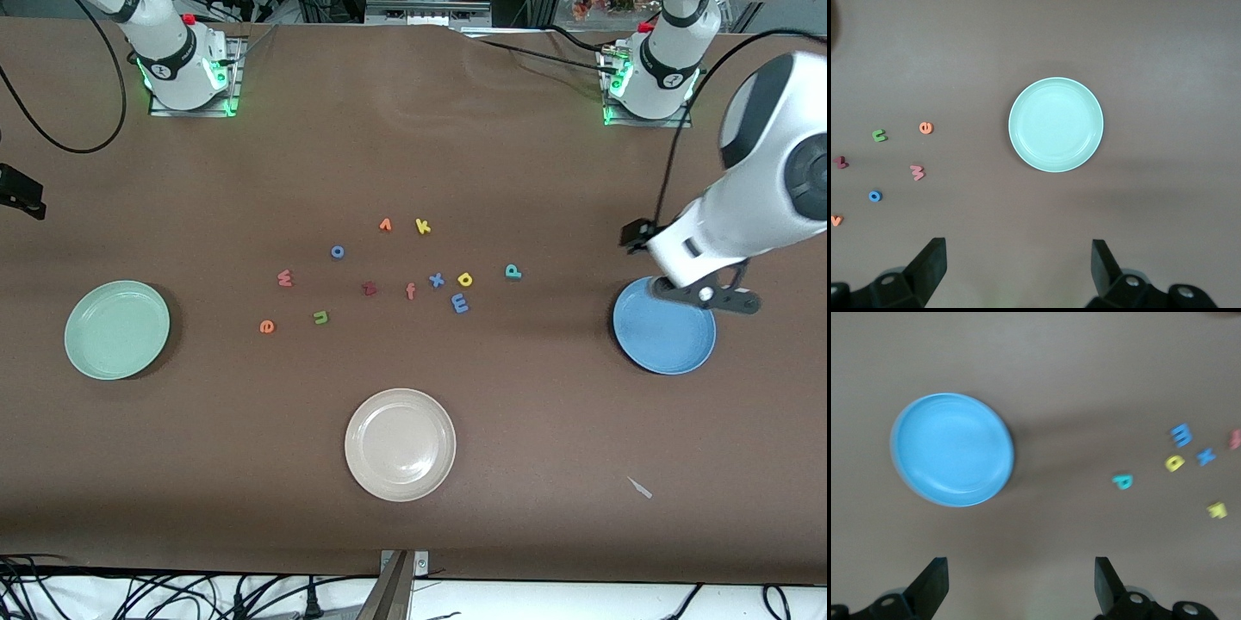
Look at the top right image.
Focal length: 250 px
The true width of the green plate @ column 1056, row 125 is 0.20 meters.
